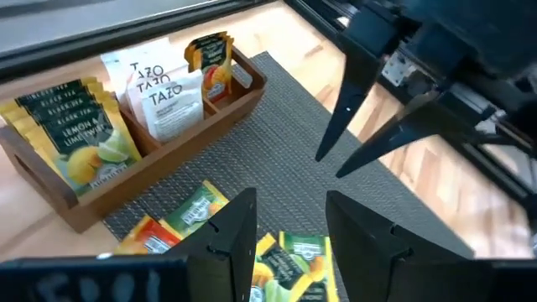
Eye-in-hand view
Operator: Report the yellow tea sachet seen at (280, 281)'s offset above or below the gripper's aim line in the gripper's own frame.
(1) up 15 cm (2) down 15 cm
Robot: (2)
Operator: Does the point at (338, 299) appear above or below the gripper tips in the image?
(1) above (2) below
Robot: (2)
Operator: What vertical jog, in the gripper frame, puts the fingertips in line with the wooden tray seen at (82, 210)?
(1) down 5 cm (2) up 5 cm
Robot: (1)
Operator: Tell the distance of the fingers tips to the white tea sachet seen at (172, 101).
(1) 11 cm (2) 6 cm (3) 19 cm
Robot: (3)
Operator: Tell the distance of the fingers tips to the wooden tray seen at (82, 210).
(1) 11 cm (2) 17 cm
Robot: (2)
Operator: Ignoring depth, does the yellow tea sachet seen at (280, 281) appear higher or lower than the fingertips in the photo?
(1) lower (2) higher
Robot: (1)
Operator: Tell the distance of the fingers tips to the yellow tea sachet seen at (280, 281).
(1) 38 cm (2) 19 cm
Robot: (2)
